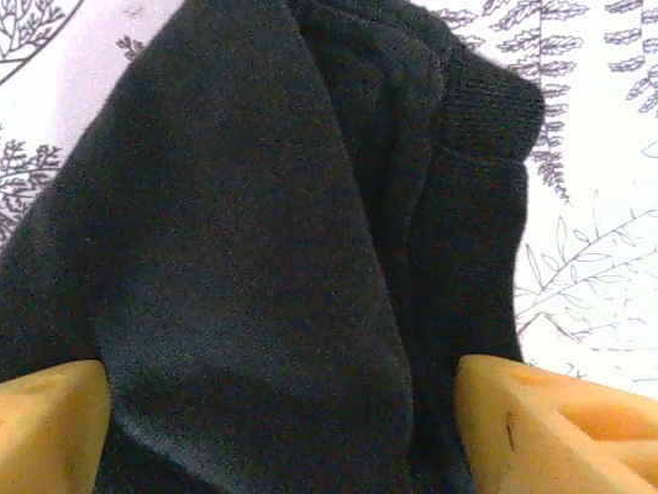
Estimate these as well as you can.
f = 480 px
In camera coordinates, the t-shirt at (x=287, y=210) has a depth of 3 inches.
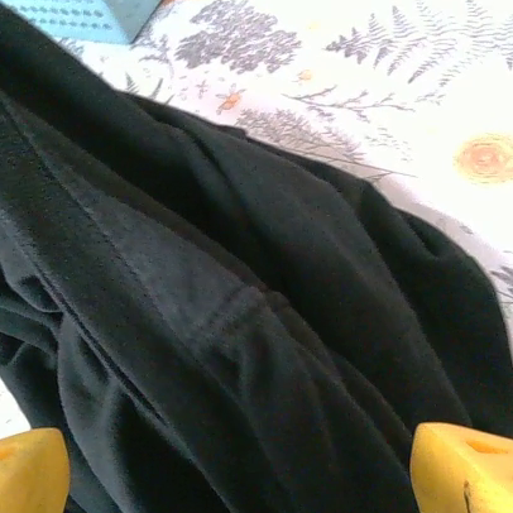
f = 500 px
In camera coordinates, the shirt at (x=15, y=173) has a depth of 5 inches.
